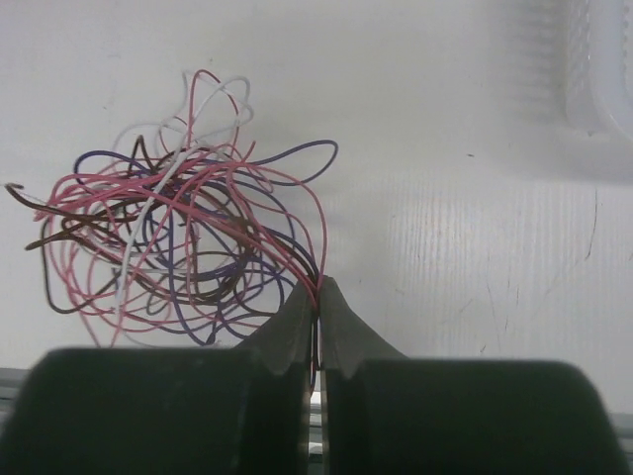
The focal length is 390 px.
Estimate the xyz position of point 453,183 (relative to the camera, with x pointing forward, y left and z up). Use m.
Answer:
(0.294, -0.099, 0.039)

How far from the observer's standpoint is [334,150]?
30.2cm

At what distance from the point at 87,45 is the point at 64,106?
55 millimetres

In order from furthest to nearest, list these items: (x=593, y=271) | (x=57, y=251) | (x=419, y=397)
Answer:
(x=57, y=251) → (x=593, y=271) → (x=419, y=397)

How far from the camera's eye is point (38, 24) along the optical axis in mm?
331

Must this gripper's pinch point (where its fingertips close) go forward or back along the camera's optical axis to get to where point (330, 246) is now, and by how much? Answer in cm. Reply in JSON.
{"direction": "forward", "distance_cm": 15.6}

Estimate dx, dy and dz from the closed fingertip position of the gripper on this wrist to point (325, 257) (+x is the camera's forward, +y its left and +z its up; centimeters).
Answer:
(15.6, -0.4, 0.0)

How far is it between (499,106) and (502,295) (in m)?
0.14

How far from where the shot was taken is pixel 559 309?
288mm

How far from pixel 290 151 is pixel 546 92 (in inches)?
7.65

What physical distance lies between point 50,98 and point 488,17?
14.27 inches

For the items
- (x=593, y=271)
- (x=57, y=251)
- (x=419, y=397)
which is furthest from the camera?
(x=57, y=251)

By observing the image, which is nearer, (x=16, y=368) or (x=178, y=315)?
(x=178, y=315)

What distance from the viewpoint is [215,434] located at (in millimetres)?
30

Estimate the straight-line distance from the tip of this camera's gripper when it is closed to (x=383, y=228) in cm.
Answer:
16.0

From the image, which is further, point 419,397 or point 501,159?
point 501,159

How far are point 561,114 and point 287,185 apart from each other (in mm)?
209

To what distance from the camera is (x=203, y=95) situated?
0.31 m

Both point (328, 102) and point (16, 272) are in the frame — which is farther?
point (16, 272)

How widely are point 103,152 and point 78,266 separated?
3.92 inches

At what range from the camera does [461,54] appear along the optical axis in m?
0.29

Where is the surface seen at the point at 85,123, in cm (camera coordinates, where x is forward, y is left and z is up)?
(32.7, 20.2, 9.5)

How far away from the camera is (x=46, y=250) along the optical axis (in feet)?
1.09

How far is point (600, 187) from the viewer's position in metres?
0.28

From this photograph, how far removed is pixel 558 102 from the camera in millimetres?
285

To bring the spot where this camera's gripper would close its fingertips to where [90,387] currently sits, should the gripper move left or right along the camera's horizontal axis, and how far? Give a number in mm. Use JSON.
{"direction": "left", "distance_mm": 18}

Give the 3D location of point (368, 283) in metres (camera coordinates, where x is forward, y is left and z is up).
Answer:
(0.303, -0.036, -0.037)
